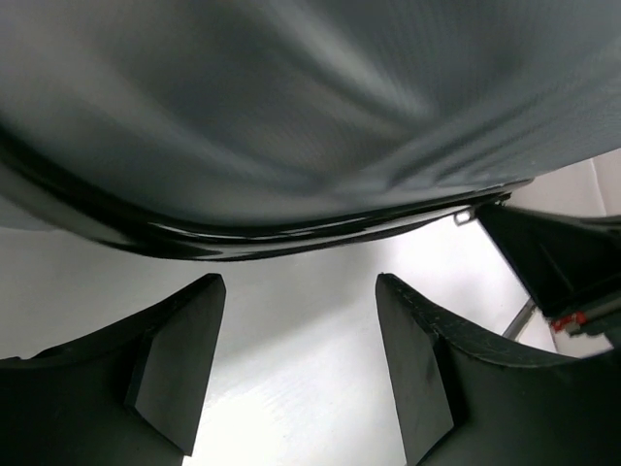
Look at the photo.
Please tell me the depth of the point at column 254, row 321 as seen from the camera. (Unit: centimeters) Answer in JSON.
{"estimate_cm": 23.4}
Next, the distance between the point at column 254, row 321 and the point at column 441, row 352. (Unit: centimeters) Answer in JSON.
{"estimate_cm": 17.1}
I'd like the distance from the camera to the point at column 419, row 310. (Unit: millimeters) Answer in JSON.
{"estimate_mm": 101}
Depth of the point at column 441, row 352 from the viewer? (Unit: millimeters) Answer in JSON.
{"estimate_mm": 77}
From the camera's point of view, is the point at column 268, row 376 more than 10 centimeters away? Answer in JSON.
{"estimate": true}
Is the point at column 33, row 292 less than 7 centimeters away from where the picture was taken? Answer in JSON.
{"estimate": false}
